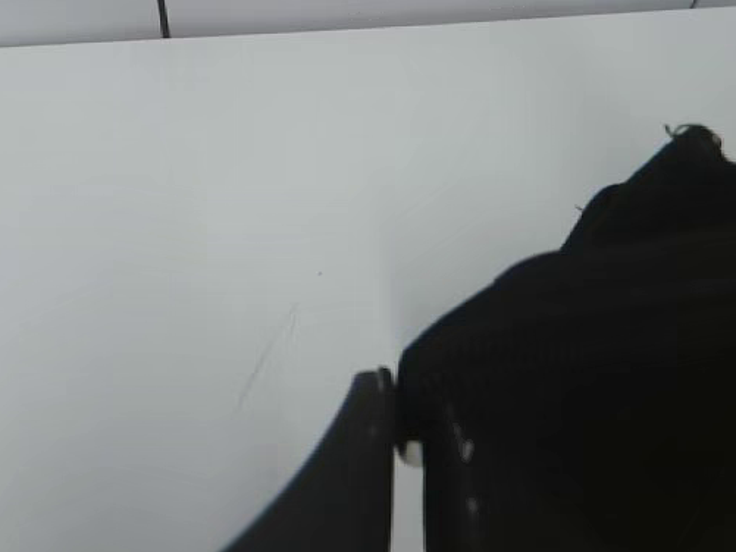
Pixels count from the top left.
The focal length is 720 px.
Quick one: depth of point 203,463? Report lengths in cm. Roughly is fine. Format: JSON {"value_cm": 30}
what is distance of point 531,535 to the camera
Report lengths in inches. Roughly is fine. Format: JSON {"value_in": 3}
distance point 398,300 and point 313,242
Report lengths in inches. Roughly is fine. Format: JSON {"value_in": 2}
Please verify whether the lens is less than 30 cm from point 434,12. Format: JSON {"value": false}
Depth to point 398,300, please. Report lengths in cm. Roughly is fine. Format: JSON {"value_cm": 36}
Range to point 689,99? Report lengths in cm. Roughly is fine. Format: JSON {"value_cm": 47}
